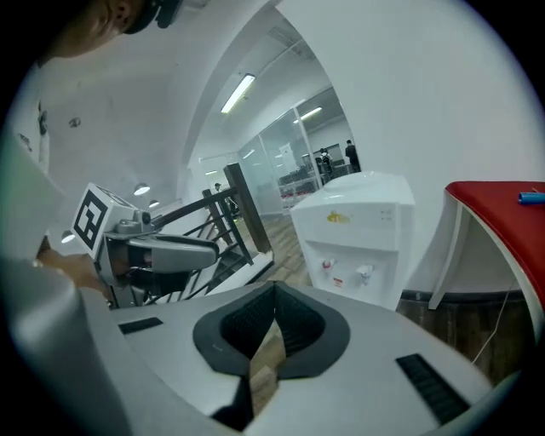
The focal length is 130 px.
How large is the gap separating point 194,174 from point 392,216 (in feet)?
13.007

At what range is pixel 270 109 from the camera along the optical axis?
8.335 feet

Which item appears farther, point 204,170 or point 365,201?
point 204,170

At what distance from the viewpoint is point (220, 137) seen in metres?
3.458

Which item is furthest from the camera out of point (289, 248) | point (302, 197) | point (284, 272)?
point (302, 197)

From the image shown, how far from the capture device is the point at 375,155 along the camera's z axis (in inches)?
17.53

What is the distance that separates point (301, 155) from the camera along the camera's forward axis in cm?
276.8

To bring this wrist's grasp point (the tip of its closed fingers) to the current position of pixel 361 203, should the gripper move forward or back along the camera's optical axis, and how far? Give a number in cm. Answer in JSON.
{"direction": "forward", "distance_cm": 10.6}

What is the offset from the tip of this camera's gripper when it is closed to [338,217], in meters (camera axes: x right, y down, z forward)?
(0.143, -0.055, 0.154)

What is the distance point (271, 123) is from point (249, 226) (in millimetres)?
2695

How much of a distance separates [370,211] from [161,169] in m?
5.134

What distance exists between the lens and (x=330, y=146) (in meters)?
4.464

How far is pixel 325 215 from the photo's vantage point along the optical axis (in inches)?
11.15

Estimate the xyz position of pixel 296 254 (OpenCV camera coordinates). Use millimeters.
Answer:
(266, 444, 1555)

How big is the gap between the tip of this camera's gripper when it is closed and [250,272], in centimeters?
142.9

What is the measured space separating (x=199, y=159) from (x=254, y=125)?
1.794 metres

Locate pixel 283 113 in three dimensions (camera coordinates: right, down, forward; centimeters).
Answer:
(17.5, -238.2, 243.3)

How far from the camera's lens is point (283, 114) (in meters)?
2.446

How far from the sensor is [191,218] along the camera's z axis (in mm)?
2243

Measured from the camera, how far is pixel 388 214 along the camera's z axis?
182 mm

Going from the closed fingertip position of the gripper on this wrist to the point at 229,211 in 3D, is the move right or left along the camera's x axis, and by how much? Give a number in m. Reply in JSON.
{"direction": "left", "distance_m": 0.482}

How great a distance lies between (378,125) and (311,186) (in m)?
2.619

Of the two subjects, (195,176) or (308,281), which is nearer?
(308,281)

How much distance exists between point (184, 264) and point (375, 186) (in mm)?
351

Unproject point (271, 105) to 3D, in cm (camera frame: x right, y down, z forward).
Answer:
(-10.0, -270.2, 246.9)

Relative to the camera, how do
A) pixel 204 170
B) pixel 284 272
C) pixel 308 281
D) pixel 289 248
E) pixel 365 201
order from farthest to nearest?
pixel 204 170, pixel 289 248, pixel 284 272, pixel 308 281, pixel 365 201

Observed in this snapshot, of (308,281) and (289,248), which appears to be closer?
(308,281)
